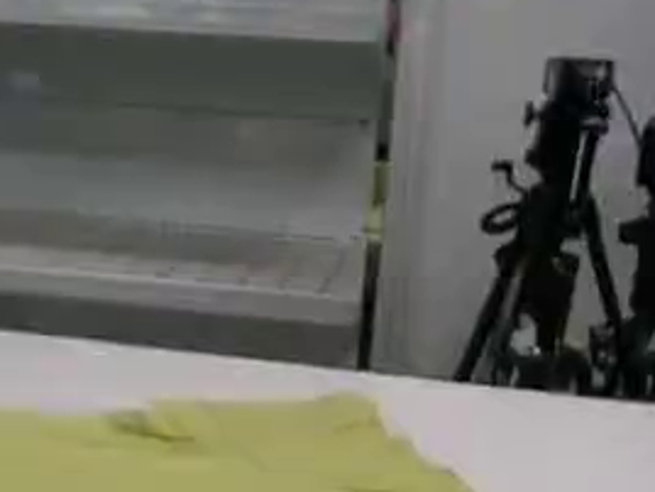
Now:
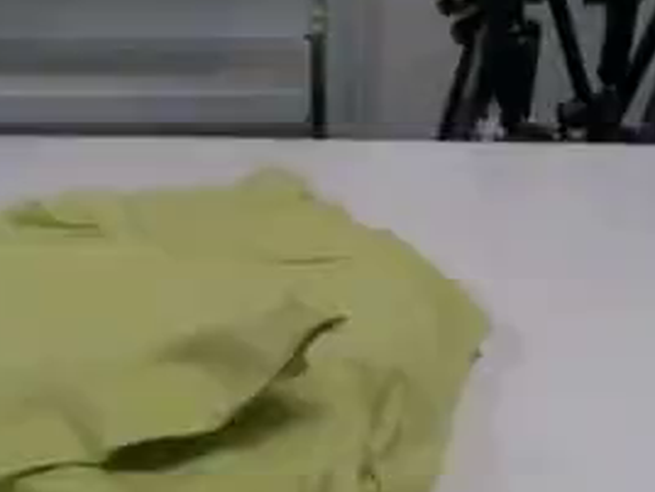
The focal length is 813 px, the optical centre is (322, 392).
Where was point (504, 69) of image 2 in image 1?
[541, 292]
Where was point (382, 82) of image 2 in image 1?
[422, 282]
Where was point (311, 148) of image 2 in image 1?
[371, 378]
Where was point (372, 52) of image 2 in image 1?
[415, 256]
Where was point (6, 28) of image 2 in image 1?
[79, 204]
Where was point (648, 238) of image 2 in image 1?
out of view
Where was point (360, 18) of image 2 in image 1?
[406, 225]
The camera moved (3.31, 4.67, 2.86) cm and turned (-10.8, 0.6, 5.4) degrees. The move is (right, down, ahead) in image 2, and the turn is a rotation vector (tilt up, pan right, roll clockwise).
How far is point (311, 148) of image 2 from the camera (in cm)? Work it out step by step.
In image 1: (371, 378)
Lens distortion: small
Corrected for the turn = (371, 378) rotated by (10.8, -0.6, -5.4) degrees = (355, 218)
Shift in y = 218 - 148 = 70 px
Pixels from centre = 218 - 392 = -174 px
Depth = (focal length * move down - pixels from centre * move ahead) / shift = (813 * 4.67 - (-174) * 2.86) / 70 = (3796.71 - (-497.64)) / 70 = 4294.35 / 70 = 61.3 cm
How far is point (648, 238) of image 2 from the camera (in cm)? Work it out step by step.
In image 1: out of view, so can't triangulate
Estimated depth: about 44.6 cm
